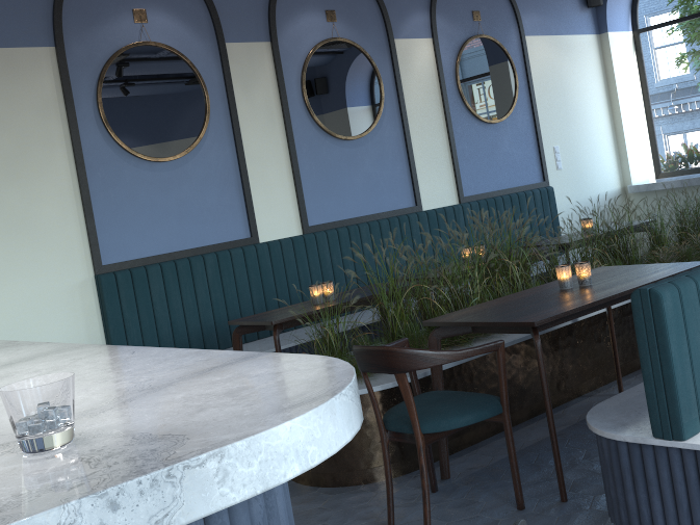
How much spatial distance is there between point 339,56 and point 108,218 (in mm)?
2445

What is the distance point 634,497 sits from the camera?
317 cm

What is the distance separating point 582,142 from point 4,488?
894 centimetres

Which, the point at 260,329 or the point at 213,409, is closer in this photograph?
the point at 213,409

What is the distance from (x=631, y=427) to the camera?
318cm

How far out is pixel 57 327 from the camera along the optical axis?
19.9 feet

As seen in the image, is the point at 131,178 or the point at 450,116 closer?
the point at 131,178

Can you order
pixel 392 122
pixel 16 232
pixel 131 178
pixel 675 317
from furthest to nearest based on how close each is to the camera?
1. pixel 392 122
2. pixel 131 178
3. pixel 16 232
4. pixel 675 317

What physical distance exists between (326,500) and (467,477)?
67cm

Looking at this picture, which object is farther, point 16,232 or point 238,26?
point 238,26

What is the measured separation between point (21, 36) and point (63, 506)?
17.9 ft

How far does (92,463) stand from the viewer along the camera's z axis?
1306 mm

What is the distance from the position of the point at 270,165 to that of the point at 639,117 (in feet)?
16.1

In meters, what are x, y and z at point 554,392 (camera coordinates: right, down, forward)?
(1.17, 0.74, 5.27)

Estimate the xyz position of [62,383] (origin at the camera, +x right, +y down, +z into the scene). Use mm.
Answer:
(-429, 180, 1420)

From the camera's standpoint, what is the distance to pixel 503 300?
4569 millimetres

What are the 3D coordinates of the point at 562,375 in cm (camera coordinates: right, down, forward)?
(123, 65, 532)

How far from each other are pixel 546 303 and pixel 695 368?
1.31m

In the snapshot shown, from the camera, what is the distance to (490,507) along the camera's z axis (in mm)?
3940

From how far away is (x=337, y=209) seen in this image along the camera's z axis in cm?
750

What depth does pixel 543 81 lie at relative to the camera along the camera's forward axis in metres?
9.22

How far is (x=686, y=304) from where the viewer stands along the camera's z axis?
2.98m

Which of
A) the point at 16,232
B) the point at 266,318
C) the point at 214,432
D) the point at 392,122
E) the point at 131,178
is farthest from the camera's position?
the point at 392,122
